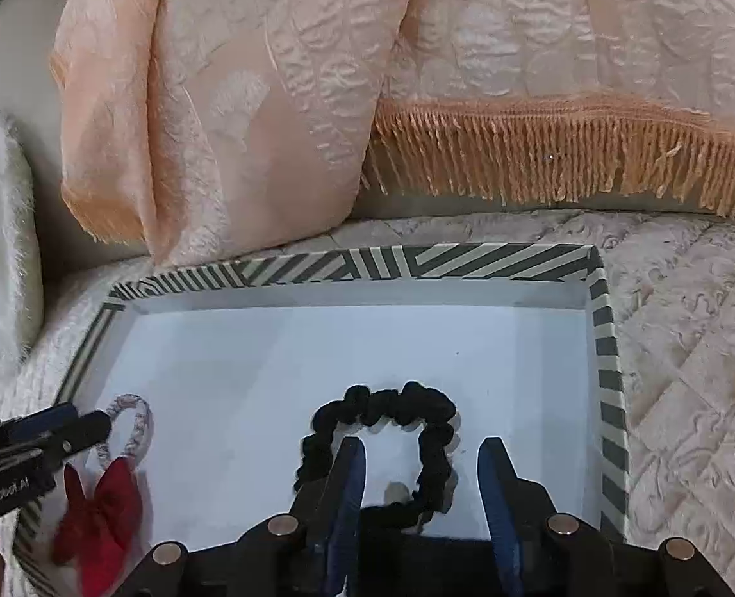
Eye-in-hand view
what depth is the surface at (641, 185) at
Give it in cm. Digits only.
16.5
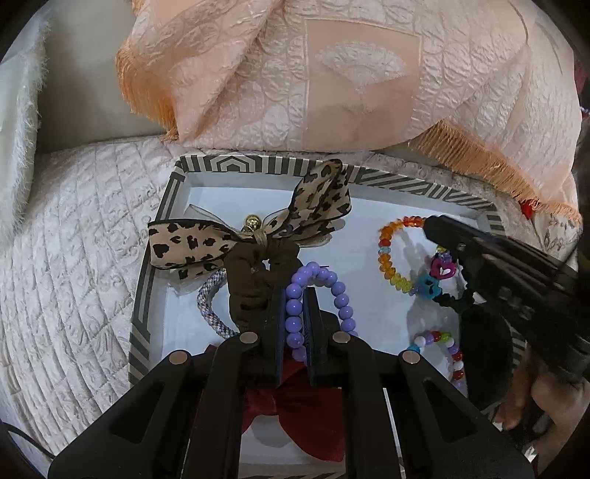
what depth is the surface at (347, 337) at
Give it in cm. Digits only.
7.9
